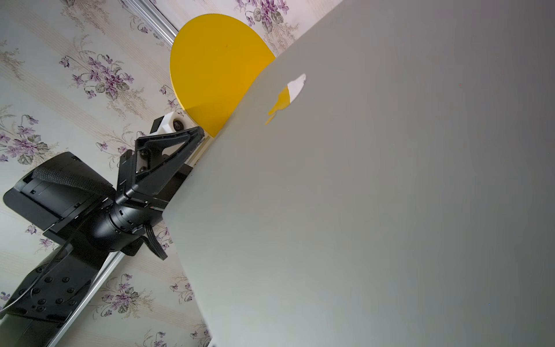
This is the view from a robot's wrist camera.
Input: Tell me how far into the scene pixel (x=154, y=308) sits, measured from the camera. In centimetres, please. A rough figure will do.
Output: 62 cm
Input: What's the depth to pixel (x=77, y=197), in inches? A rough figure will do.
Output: 9 in
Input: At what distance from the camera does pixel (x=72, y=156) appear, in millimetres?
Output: 232 mm
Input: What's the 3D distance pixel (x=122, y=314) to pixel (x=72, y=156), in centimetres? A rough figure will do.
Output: 58 cm
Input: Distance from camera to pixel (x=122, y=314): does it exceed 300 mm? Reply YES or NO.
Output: YES
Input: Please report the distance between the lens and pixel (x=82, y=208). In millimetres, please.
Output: 224 mm
